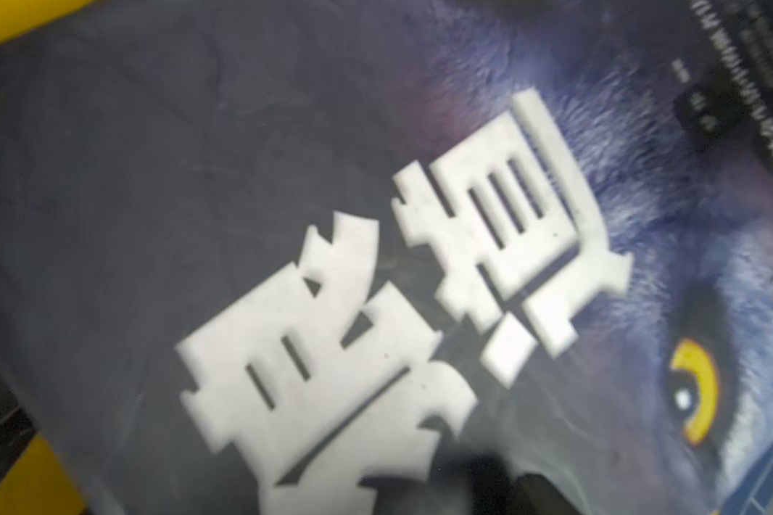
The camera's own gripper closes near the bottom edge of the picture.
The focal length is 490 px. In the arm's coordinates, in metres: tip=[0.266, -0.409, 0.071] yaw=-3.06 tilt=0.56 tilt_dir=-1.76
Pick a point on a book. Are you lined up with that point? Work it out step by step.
Book: pixel (344, 217)
Where the gripper would land: (312, 513)
Error right in the image ≈ 0.005 m
Error up in the image ≈ 0.053 m
Image right, in the arm's axes = (cos(yaw), sin(yaw)) = (cos(-3.06), sin(-3.06)) = (-0.997, -0.082)
Image up, in the arm's axes = (-sin(yaw), cos(yaw)) = (0.082, -0.997)
Move = error right × image right + error up × image up = 0.005 × (-0.997, -0.082) + 0.053 × (0.082, -0.997) = (-0.001, -0.053) m
New position = tip + move = (0.266, -0.409) + (-0.001, -0.053) = (0.265, -0.462) m
Length of the move = √((-0.001)² + (-0.053)²) = 0.053 m
Lined up (within 0.02 m)? 0.053 ≥ 0.02, so no
